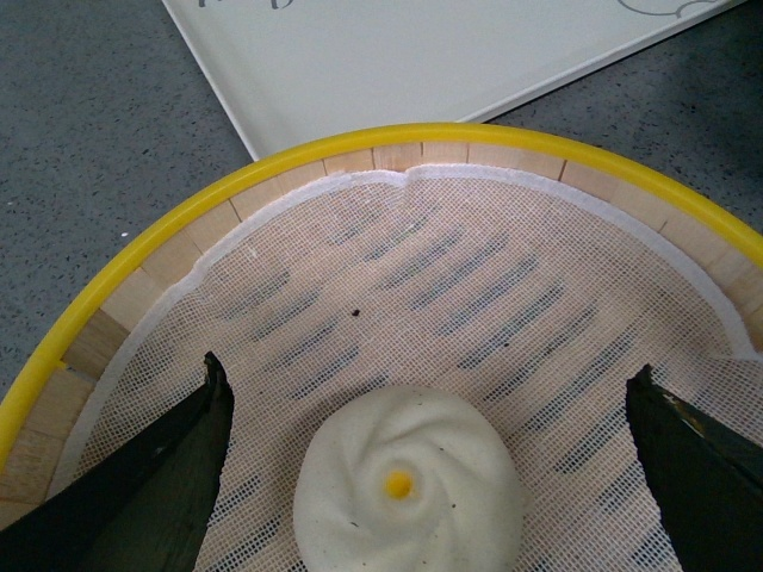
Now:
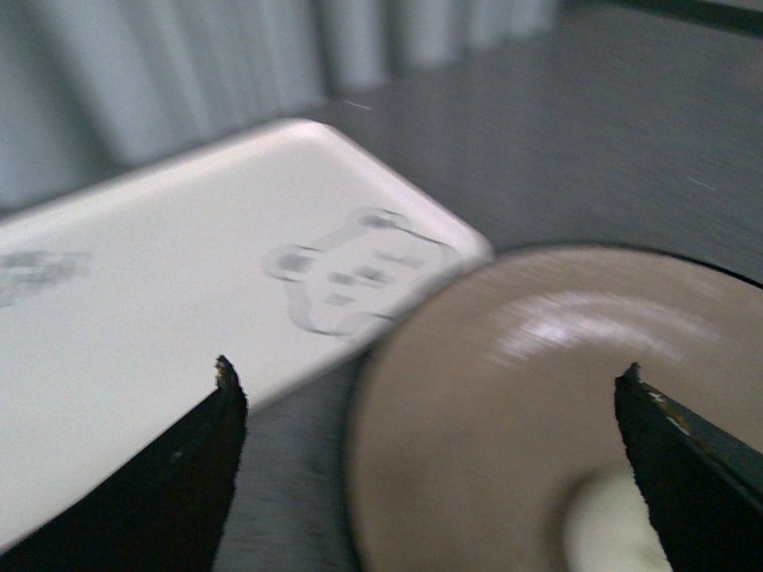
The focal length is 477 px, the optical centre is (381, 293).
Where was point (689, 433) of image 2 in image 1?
on the gripper
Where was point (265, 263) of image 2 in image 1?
out of view
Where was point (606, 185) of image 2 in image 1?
out of view
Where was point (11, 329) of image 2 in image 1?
[285, 34]
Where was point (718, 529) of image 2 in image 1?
on the gripper
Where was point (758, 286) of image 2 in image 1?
out of view
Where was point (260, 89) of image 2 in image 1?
out of view
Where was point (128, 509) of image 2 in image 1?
on the gripper
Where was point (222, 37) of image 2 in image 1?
out of view
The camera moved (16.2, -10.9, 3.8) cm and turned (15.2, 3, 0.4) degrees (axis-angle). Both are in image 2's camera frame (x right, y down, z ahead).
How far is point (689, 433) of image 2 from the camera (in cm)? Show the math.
Same point in image 1: it moves with the camera, so can't triangulate
Estimated depth ≈ 8.1 cm
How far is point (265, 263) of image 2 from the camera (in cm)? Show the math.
Same point in image 1: out of view, so can't triangulate
Estimated depth ≈ 34.5 cm
